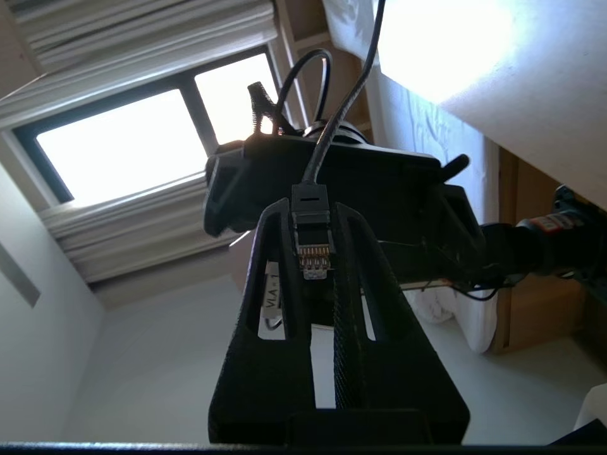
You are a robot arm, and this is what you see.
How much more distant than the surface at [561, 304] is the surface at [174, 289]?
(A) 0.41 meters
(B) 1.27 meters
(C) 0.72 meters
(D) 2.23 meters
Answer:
B
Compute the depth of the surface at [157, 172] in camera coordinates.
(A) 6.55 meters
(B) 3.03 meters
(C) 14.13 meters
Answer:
B
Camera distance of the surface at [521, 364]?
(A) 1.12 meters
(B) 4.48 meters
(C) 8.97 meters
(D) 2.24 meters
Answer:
D
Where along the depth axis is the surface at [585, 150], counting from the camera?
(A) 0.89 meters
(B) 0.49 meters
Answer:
B
